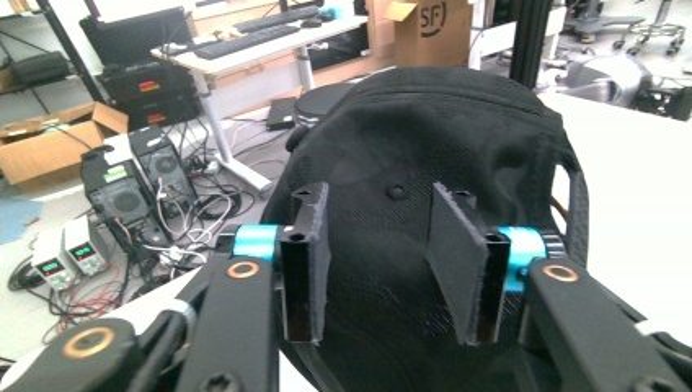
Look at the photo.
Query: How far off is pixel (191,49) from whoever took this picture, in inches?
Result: 54.9
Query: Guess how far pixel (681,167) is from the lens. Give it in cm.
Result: 50.1
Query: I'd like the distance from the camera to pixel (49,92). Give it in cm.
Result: 209.4
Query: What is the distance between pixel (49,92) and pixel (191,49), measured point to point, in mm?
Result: 1352
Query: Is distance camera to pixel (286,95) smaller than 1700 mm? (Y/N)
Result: N
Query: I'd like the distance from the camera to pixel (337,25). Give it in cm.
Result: 152.6
